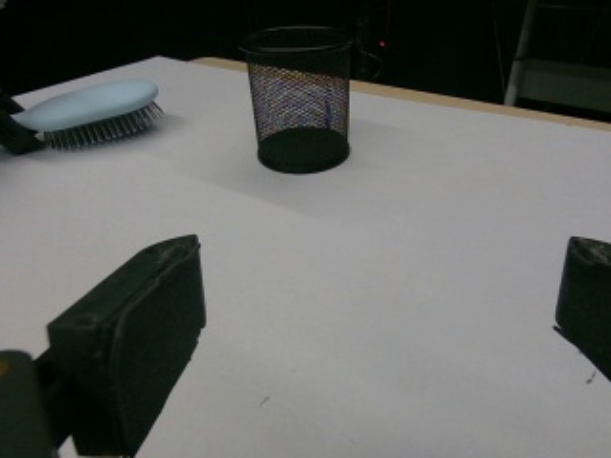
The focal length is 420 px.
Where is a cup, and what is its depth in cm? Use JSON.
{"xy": [296, 56], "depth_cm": 28.8}
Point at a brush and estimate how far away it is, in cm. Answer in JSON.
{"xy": [104, 113], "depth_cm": 38.5}
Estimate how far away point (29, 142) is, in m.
0.375
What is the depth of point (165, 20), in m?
1.387
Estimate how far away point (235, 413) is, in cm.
17.6
